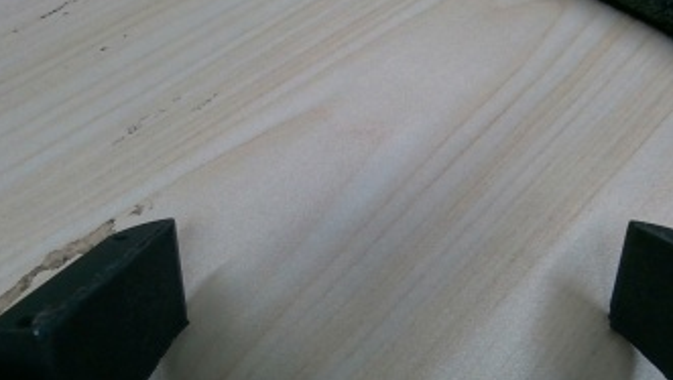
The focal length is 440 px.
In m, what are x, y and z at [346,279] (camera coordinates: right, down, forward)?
(0.002, 0.020, 0.100)

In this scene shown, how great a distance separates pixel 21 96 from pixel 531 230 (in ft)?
0.472

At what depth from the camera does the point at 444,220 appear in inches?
4.17

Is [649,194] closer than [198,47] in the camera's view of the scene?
Yes

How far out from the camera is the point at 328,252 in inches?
4.06

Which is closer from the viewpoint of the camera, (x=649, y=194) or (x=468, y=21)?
(x=649, y=194)

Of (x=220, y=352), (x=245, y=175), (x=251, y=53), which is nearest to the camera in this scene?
(x=220, y=352)

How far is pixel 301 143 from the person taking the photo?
0.389ft

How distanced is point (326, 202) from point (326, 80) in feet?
0.130

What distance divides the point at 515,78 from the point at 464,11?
3.1cm

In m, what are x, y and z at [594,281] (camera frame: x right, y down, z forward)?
(0.059, 0.021, 0.097)

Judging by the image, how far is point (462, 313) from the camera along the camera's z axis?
95 mm

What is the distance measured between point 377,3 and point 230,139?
6.7cm

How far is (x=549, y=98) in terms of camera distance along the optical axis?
0.401 ft

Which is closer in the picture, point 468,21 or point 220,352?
point 220,352

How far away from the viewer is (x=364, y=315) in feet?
0.314

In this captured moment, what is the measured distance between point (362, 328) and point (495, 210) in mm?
43

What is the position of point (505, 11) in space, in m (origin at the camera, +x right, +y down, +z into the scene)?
(0.054, -0.057, 0.140)

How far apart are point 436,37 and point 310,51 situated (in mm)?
39

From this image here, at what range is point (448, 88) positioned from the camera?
0.125m

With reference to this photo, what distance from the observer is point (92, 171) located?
4.60 inches

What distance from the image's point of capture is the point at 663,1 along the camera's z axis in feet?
0.426

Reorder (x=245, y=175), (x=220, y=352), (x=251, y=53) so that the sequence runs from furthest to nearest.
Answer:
(x=251, y=53), (x=245, y=175), (x=220, y=352)
